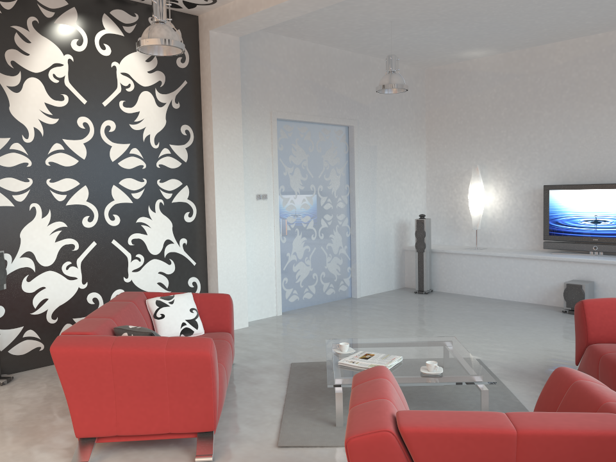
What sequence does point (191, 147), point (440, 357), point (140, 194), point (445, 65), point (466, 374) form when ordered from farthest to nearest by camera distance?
point (445, 65)
point (191, 147)
point (140, 194)
point (440, 357)
point (466, 374)

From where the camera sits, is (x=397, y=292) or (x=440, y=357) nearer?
(x=440, y=357)

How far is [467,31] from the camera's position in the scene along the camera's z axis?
279 inches

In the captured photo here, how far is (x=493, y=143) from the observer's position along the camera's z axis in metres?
8.43

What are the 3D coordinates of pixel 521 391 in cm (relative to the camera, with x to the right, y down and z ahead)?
(162, 122, 430)

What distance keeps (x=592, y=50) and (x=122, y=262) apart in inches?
251

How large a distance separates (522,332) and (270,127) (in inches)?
148

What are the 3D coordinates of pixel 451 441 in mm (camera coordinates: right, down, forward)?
(485, 712, 1913)

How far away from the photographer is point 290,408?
4.05 m

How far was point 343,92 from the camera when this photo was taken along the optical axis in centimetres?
790

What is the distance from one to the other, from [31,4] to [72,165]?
56.5 inches

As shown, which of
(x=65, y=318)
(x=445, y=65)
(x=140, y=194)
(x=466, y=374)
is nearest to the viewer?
(x=466, y=374)

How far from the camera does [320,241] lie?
25.6 ft

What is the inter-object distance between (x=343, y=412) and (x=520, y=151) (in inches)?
220

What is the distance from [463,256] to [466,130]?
1998 mm

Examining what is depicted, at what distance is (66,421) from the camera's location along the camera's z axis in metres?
3.94

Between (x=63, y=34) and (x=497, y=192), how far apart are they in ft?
20.0

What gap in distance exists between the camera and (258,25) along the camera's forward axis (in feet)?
19.6

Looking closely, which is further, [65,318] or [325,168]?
[325,168]

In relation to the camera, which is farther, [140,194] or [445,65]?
[445,65]

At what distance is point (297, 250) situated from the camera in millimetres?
7517

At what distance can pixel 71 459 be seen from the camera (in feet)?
11.1

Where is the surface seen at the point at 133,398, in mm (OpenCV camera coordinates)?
(-1021, 980, 3344)
